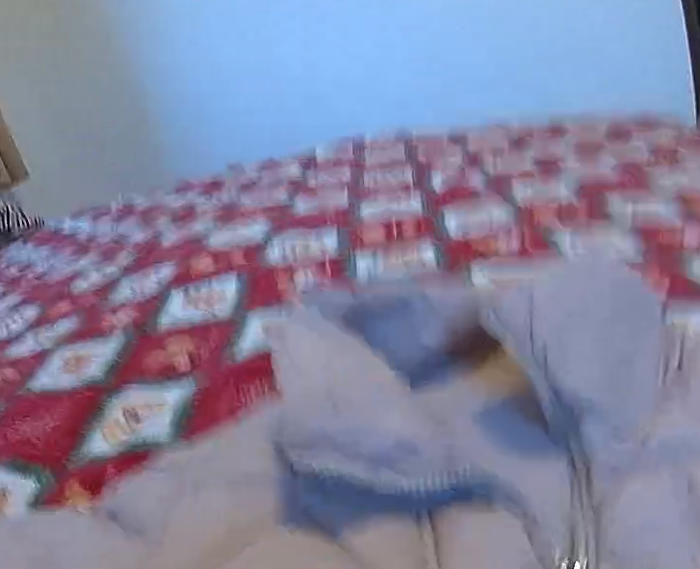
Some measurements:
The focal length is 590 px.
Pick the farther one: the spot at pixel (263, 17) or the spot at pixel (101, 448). the spot at pixel (263, 17)
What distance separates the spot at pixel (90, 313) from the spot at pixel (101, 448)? about 290 mm
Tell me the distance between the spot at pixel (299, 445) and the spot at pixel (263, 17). about 1919 mm
